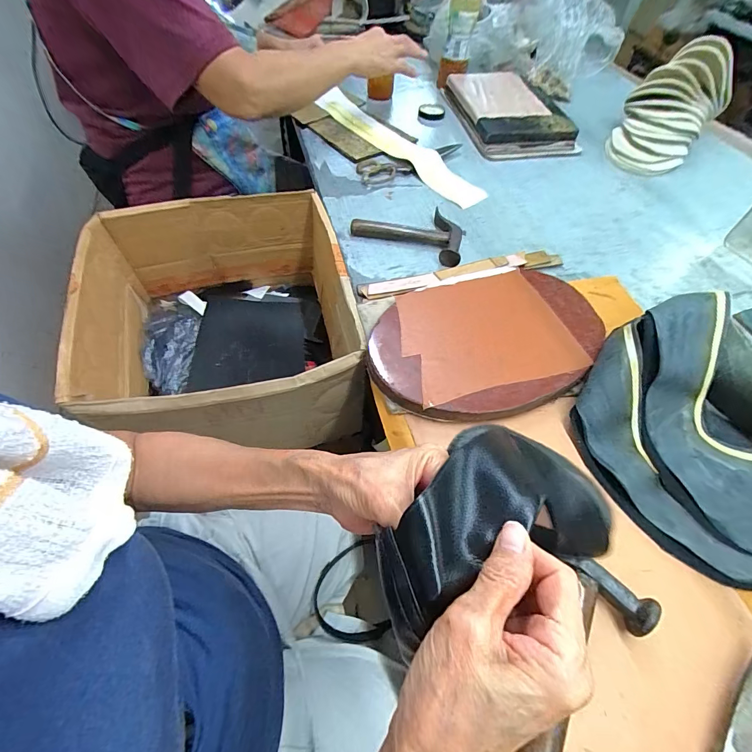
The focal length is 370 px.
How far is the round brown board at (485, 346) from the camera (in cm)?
45.3
